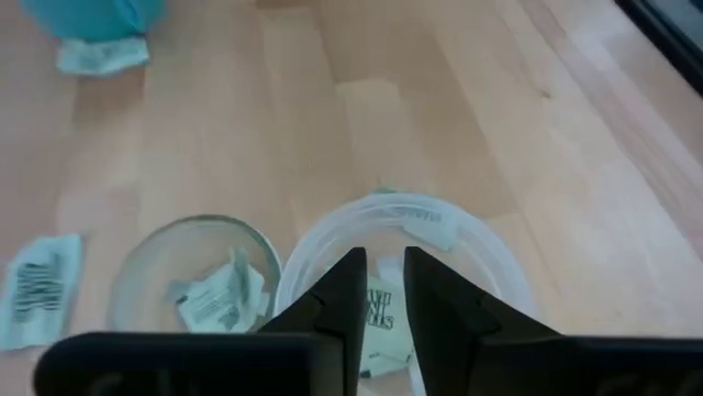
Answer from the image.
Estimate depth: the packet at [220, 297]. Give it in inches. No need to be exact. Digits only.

7

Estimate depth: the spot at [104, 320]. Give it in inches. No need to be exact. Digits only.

7

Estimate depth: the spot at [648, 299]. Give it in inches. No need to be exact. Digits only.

8

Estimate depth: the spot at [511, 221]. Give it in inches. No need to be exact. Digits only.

9

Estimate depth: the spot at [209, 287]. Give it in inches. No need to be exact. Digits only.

7

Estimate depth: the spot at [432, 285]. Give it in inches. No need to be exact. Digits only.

3

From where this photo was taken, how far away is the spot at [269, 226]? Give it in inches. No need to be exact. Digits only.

8

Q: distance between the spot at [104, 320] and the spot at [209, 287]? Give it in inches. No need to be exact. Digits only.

2

